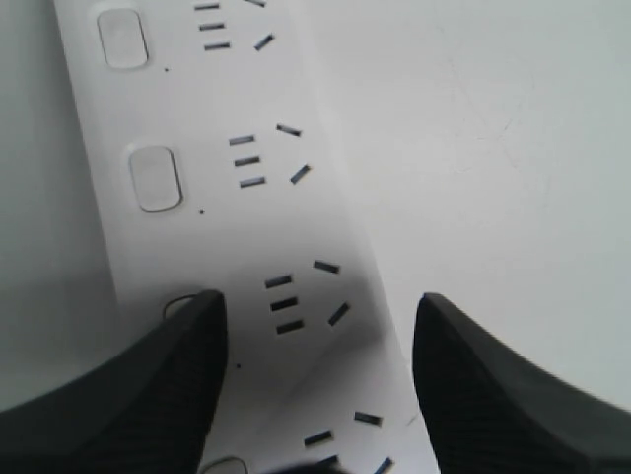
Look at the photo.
How far back from the lens is point 395,262? Reply in plain English. 17.5 cm.
If I drew a straight line from point 375,304 to point 395,262, how long would it be? Reply in plain English. It comes to 3.9 cm.
dist point 251,15 to point 278,35? Reply in plain English. Roughly 0.9 cm.
depth from camera for point 278,35
Reply in plain English. Somewhere near 14.5 cm.
